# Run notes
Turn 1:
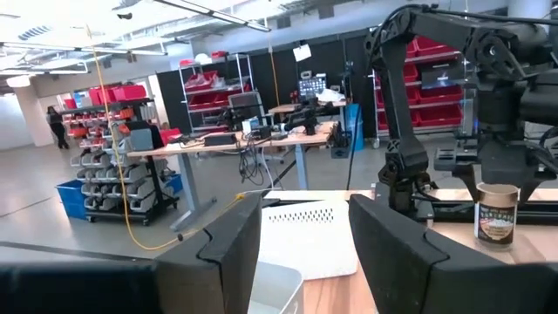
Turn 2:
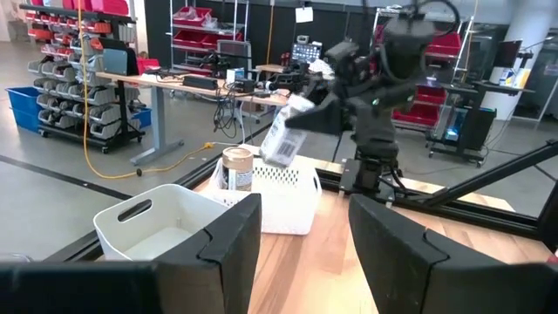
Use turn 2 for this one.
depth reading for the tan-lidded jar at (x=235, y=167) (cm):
49
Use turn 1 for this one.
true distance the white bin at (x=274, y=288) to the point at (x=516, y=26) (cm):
49
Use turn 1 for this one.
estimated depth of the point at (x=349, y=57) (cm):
448
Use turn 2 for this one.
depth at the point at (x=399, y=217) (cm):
8
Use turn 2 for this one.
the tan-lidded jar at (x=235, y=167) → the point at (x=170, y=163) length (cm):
245
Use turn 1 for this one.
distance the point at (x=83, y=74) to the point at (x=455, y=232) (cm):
621
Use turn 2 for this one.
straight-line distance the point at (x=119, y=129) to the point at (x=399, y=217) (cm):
325
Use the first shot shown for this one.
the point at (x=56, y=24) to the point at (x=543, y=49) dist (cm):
560
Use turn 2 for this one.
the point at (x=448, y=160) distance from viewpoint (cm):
364
